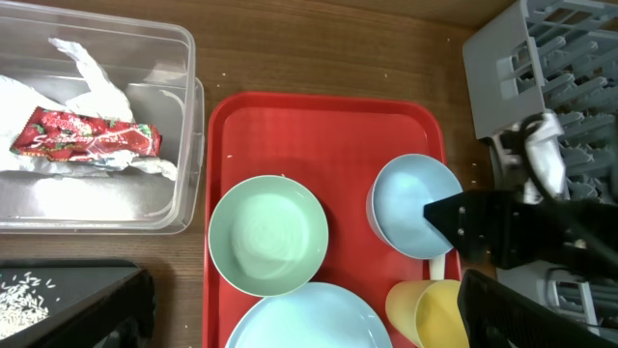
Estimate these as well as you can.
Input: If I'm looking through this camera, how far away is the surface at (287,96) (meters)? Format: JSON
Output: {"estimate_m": 0.385}
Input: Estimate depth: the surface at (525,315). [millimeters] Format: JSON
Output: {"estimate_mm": 67}
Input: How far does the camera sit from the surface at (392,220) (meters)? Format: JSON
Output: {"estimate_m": 0.381}
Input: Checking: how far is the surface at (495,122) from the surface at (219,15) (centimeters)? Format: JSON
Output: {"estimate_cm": 39.3}
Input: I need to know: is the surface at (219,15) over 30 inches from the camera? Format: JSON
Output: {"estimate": false}
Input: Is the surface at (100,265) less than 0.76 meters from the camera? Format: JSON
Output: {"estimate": true}
